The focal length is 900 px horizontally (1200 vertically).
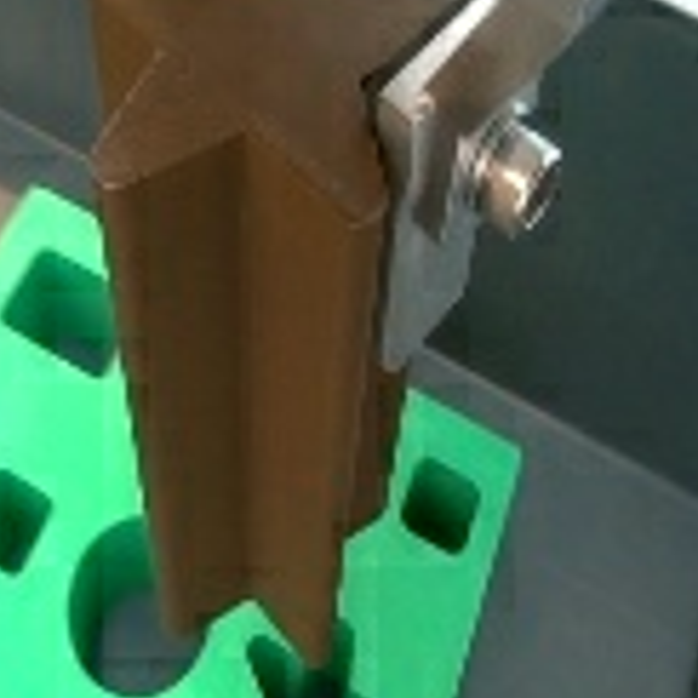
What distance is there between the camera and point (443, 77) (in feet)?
0.379

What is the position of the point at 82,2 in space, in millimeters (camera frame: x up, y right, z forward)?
(126, -130, 427)

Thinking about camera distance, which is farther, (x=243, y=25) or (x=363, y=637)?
(x=363, y=637)

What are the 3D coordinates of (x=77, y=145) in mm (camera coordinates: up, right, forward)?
(81, -145, 468)

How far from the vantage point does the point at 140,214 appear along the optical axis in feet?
0.373

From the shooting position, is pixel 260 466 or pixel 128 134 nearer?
pixel 128 134

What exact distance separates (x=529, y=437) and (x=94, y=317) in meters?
0.205

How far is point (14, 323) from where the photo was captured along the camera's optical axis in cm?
37.6

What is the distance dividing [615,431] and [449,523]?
0.315 ft

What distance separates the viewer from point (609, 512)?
0.413 m

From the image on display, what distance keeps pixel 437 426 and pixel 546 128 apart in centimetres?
10.0

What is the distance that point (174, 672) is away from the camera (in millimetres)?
348

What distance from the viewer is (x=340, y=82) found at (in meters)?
0.123

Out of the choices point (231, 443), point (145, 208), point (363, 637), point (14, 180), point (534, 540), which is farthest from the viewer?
point (14, 180)

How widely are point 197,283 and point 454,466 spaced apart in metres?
0.241

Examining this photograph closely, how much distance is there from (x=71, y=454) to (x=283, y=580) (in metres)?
0.196

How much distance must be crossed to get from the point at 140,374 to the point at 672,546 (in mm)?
334

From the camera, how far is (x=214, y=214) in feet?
0.399

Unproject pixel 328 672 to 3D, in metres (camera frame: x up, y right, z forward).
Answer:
(-0.092, -0.008, 0.338)

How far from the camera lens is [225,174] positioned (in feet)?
0.391

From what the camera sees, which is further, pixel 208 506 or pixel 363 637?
pixel 363 637

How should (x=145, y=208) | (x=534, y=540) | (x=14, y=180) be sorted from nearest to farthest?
(x=145, y=208) → (x=534, y=540) → (x=14, y=180)

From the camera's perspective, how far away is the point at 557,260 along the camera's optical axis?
0.394m
